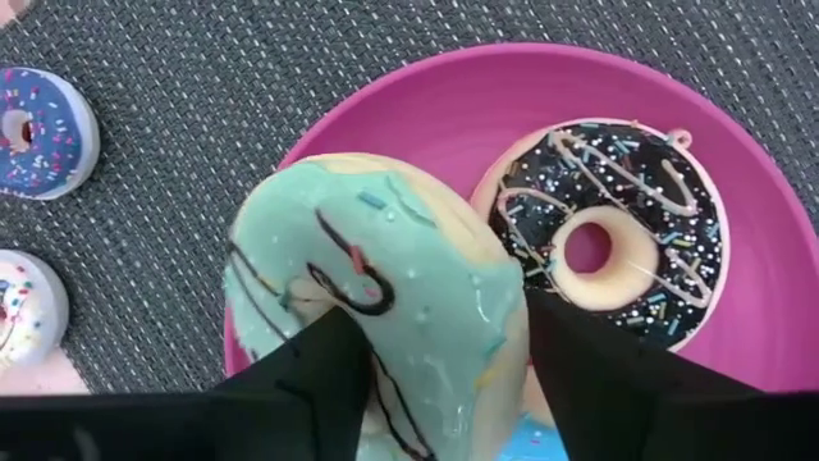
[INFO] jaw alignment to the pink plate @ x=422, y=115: 7 millimeters to the left; 43 millimeters up
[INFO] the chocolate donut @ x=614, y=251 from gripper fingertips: 57 millimeters
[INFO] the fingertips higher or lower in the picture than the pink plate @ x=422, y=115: lower
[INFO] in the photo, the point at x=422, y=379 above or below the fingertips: below
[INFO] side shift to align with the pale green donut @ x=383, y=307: 16 millimeters to the left
